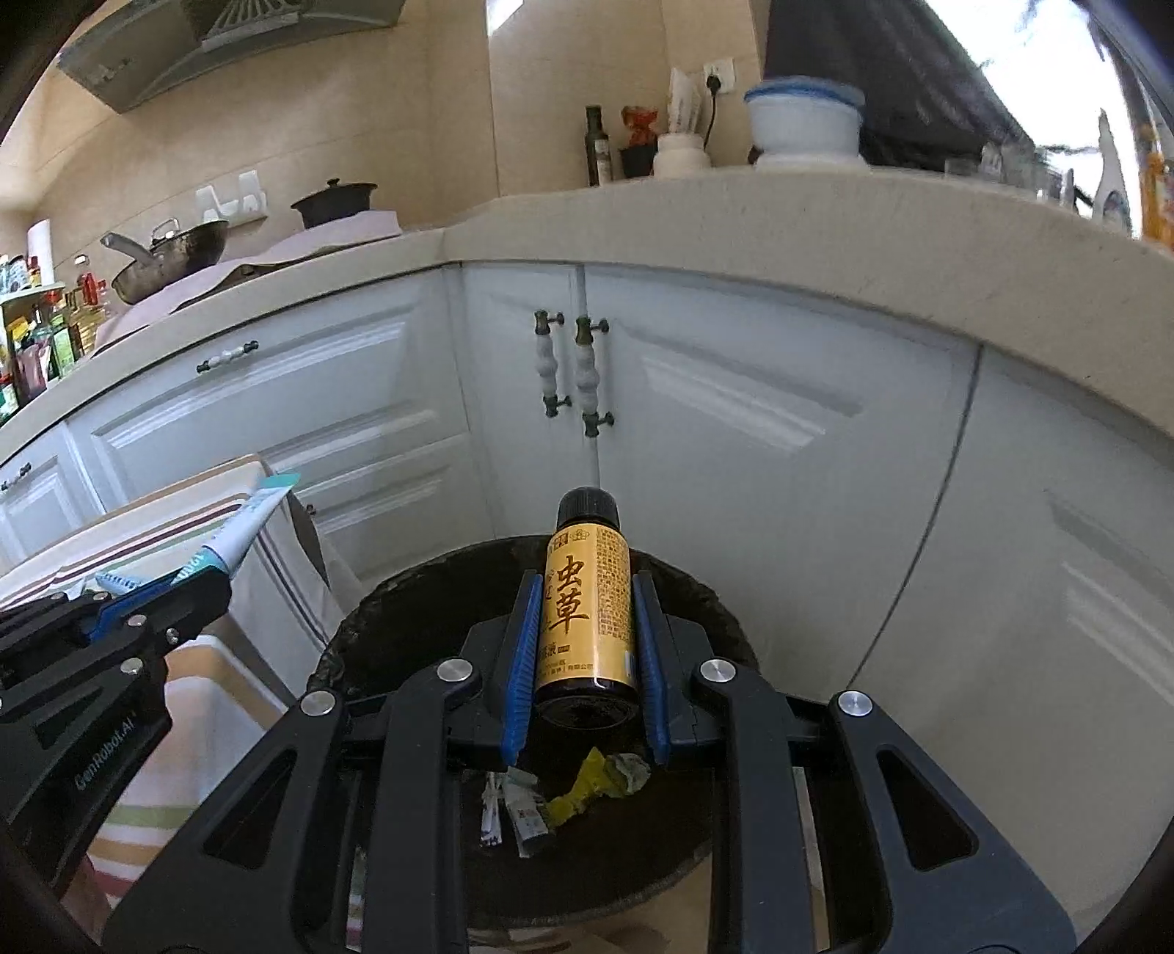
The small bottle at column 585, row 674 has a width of 2.1 cm.
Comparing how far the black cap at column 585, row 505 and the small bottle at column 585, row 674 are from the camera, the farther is the black cap.
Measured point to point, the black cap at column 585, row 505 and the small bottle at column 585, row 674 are 5.6 cm apart.
